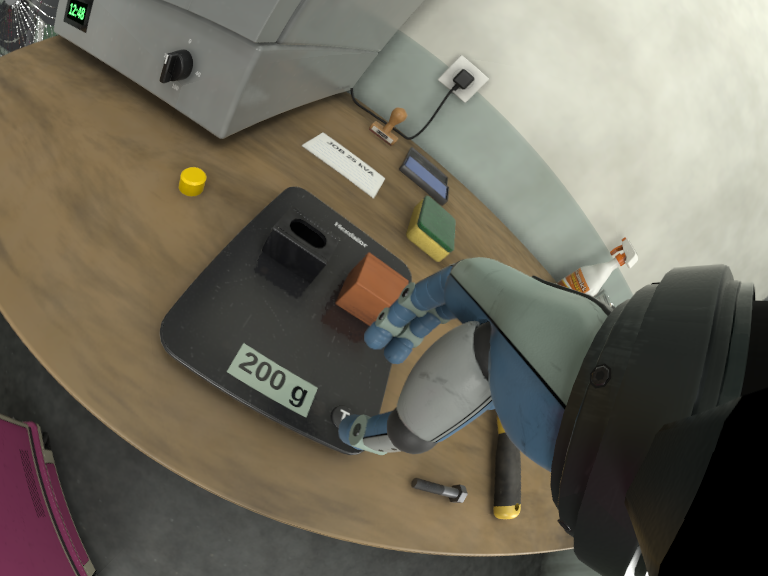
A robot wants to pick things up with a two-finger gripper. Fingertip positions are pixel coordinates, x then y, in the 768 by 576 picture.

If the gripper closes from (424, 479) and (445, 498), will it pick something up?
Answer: No

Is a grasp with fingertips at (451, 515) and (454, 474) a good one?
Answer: Yes

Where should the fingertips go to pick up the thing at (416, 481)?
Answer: [[432, 505], [438, 473]]

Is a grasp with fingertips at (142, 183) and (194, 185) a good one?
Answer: No

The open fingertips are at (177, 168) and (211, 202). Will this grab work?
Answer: Yes

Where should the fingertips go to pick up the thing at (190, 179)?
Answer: [[168, 181], [214, 189]]

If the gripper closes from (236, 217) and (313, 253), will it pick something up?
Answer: No

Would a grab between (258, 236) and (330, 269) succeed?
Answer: Yes

